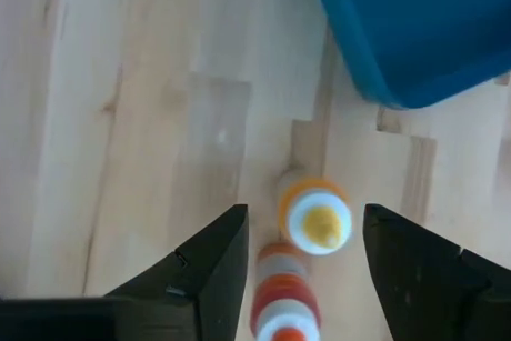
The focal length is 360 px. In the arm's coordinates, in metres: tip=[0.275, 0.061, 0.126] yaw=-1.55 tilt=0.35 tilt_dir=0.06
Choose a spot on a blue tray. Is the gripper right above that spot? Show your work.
Blue tray: at (432, 30)
Going straight down, the gripper lands at: (306, 207)
Offset right in the image ≈ 0.090 m
Offset up in the image ≈ 0.107 m
Image right, in the arm's axes = (cos(yaw), sin(yaw)) = (cos(-1.55), sin(-1.55)) = (0.021, -1.000)
Image up, in the arm's axes = (-sin(yaw), cos(yaw)) = (1.000, 0.021)
Move = offset right × image right + offset up × image up = 0.090 × (0.021, -1.000) + 0.107 × (1.000, 0.021) = (0.109, -0.088) m
New position = tip + move = (0.275, 0.061) + (0.109, -0.088) = (0.384, -0.027) m
Distance to move = √(0.109² + (-0.088)²) = 0.140 m
Lined up (within 0.02 m)? 0.140 ≥ 0.02, so no
